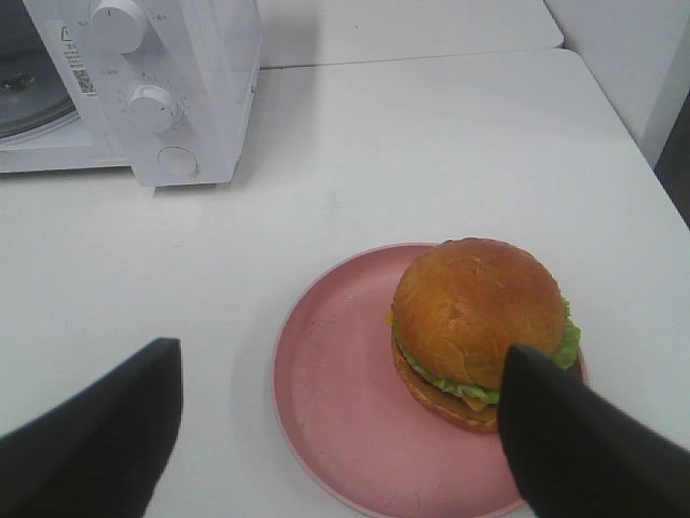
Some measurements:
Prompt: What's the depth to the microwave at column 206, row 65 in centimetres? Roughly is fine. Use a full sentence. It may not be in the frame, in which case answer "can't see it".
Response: Along the camera's viewing axis, the microwave at column 206, row 65 is 46 centimeters out.

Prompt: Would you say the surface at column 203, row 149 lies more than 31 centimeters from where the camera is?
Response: yep

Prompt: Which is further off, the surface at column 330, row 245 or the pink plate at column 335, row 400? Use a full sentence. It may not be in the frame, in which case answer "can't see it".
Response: In this photo, of the surface at column 330, row 245 and the pink plate at column 335, row 400, the more distant one is the surface at column 330, row 245.

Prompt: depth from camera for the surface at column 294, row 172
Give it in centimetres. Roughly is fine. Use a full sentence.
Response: The surface at column 294, row 172 appears at a camera distance of 56 centimeters.

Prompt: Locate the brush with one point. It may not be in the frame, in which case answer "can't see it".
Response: can't see it

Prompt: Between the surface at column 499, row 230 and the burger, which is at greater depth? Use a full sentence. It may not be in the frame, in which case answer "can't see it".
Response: Between the surface at column 499, row 230 and the burger, the one lying at greater depth is the surface at column 499, row 230.

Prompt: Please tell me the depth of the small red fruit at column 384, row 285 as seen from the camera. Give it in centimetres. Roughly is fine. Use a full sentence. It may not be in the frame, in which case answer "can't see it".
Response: can't see it

